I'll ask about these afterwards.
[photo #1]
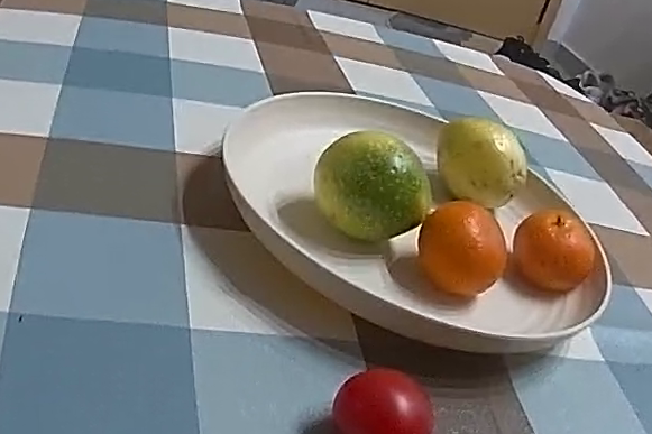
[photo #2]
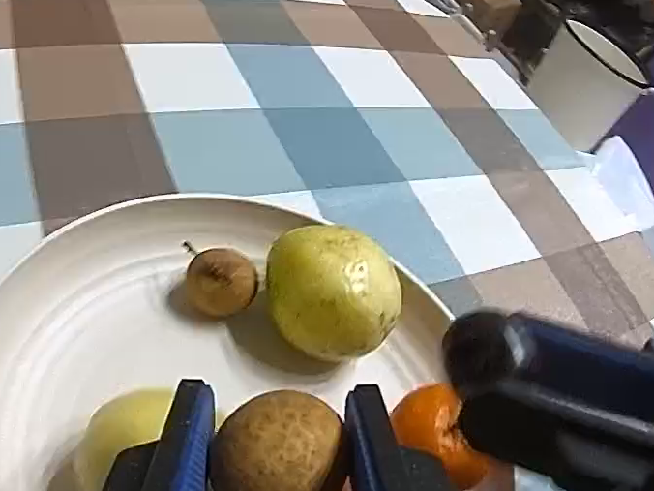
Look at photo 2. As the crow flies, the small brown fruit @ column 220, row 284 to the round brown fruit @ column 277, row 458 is 0.114 meters.
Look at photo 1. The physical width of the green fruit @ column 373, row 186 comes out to 0.049 meters.
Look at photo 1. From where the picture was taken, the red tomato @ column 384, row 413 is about 0.207 meters away.
